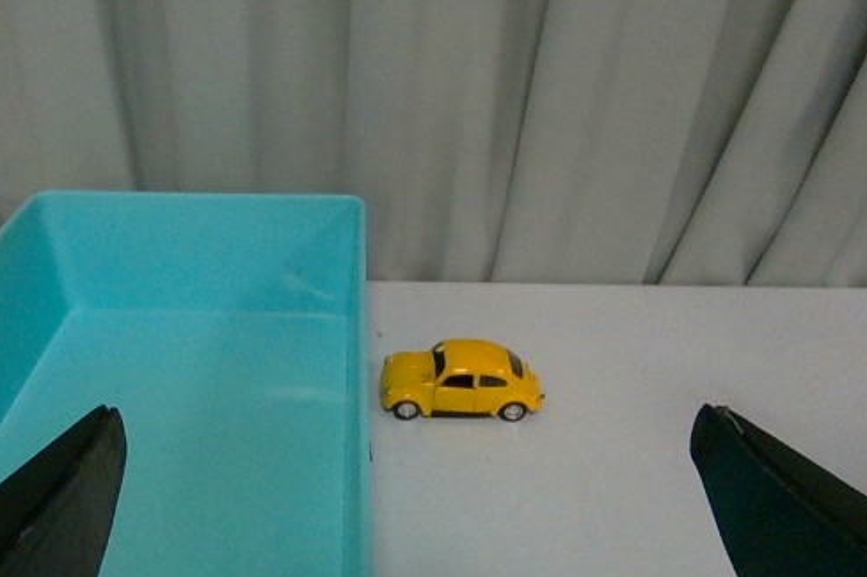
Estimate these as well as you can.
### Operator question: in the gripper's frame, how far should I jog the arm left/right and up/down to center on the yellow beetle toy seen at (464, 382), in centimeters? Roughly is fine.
Shift 7 cm to the right and 22 cm down.

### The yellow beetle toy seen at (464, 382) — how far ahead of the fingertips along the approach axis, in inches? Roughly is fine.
Around 11 in to go.

